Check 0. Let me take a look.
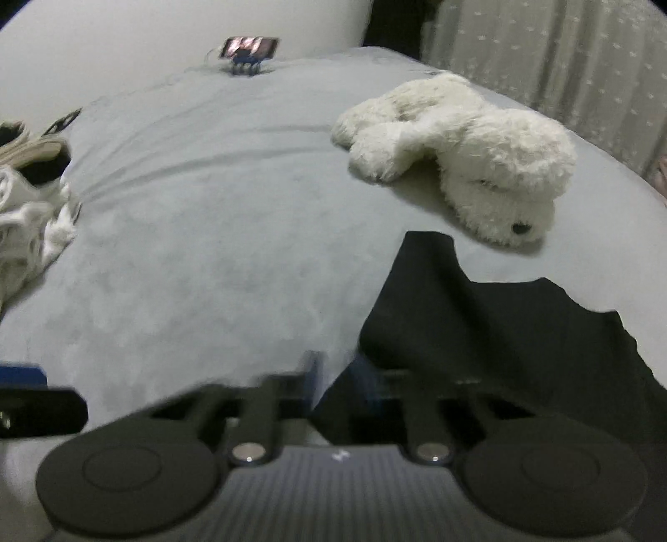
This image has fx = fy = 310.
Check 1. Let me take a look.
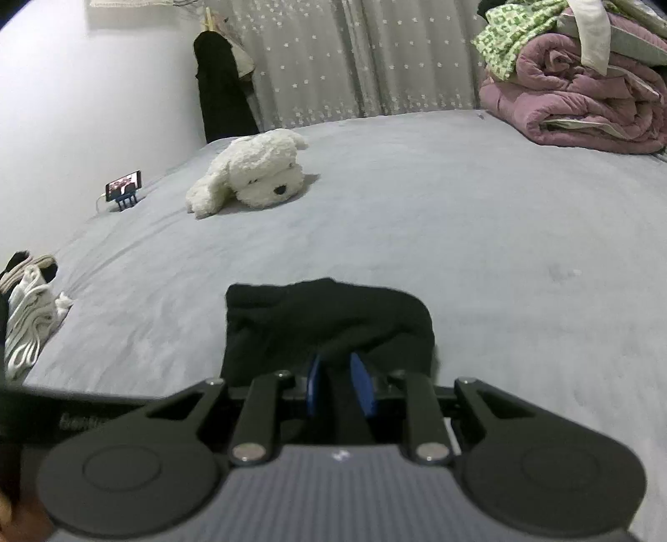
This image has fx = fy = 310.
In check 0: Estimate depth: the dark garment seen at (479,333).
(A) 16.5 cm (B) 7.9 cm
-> A
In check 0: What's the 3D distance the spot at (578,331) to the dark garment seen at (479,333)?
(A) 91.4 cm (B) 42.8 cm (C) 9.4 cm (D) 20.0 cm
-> C
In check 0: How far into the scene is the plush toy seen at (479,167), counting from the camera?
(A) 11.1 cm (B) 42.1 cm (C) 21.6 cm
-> C
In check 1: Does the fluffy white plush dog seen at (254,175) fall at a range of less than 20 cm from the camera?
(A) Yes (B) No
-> B
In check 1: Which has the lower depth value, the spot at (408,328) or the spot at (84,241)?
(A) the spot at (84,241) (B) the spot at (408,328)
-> B
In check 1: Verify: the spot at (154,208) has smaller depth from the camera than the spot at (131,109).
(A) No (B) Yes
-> B
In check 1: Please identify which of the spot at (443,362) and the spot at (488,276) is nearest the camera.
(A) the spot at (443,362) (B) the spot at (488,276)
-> A
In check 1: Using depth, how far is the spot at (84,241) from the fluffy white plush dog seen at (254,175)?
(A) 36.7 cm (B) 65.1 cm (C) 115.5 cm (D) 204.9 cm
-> B
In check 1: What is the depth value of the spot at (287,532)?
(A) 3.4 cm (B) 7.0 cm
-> A
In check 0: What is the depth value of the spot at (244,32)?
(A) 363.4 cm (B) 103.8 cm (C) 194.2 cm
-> B
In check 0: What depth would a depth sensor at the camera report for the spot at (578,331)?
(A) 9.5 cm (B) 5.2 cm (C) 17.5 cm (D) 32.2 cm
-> C
